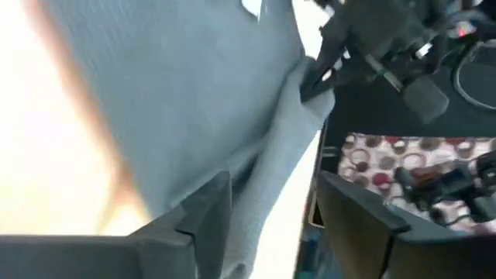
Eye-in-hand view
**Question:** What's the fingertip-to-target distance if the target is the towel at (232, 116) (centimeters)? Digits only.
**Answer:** 10.8

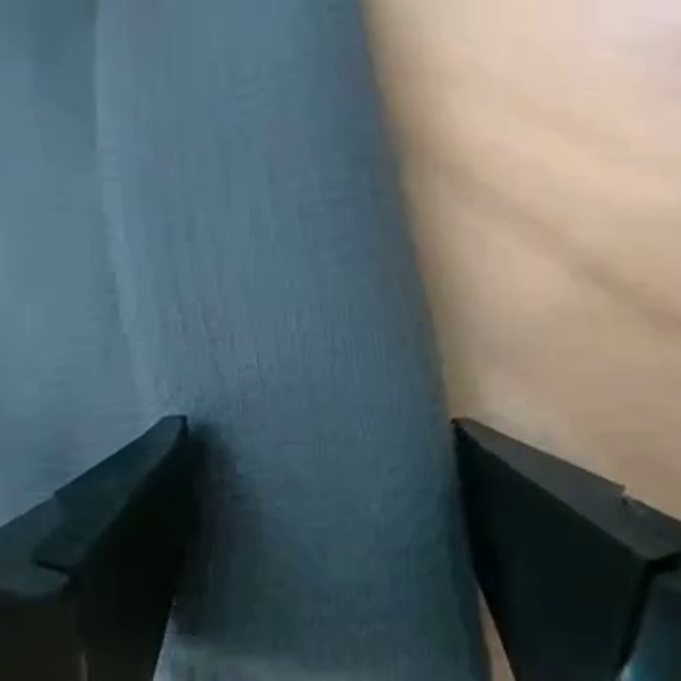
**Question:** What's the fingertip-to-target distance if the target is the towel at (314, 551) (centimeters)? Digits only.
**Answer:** 1.7

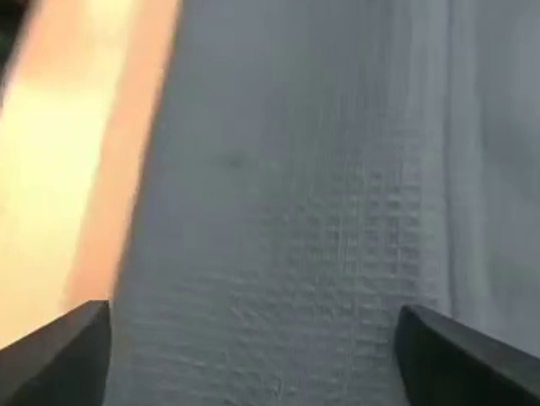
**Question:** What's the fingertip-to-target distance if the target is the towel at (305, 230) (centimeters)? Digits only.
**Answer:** 2.5

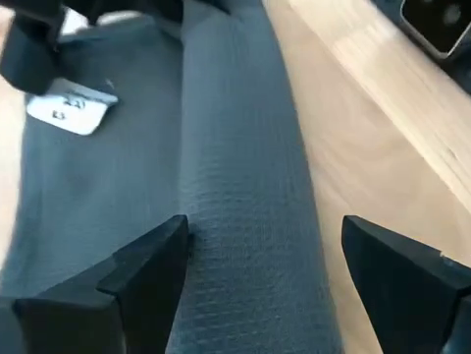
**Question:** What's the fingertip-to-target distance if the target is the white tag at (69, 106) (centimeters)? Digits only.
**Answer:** 15.8

